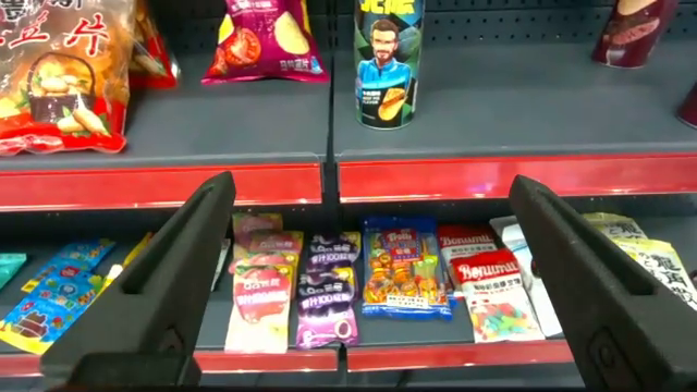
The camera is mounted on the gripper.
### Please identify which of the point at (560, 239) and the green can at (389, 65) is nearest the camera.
point at (560, 239)

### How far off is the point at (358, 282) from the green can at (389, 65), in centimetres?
46.9

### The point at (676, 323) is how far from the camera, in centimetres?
7.3

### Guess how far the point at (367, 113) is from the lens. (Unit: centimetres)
37.7

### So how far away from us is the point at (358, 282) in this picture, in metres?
0.707

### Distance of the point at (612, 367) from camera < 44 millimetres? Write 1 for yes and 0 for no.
0

